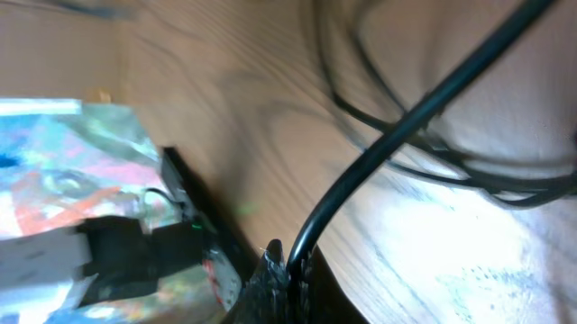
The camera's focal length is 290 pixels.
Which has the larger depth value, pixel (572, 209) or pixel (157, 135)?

Pixel (157, 135).

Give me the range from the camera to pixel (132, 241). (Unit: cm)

32.4 cm.

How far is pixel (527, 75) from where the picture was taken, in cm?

13.4 cm.

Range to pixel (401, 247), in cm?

19.6 cm.

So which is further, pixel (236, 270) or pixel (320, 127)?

Pixel (236, 270).

